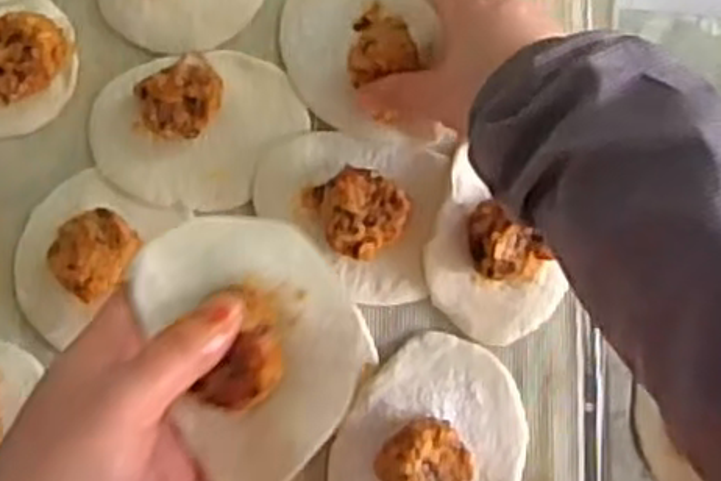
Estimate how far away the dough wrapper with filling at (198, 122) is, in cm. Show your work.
Endpoints: (88, 129), (310, 129)
Real size: about 11.5 cm
Size in the image = 310 - 88 = 222 px
Focal length: about 1050 px
Distance = focal length * real size / size in the image = 1050 * 11.5 / 222 = 54.4 cm
